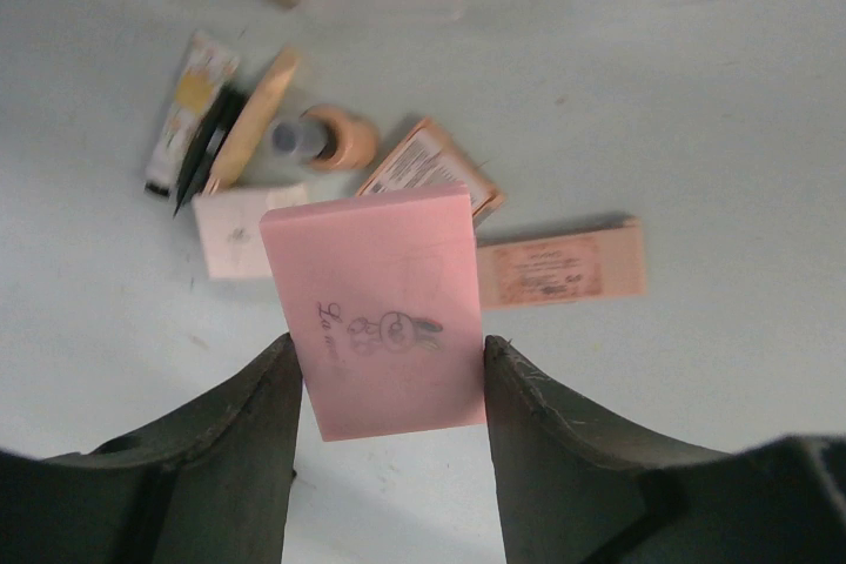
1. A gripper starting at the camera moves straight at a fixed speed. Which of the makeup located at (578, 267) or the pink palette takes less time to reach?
the pink palette
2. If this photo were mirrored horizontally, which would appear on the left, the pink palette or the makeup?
the makeup
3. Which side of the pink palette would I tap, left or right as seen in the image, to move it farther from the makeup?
right
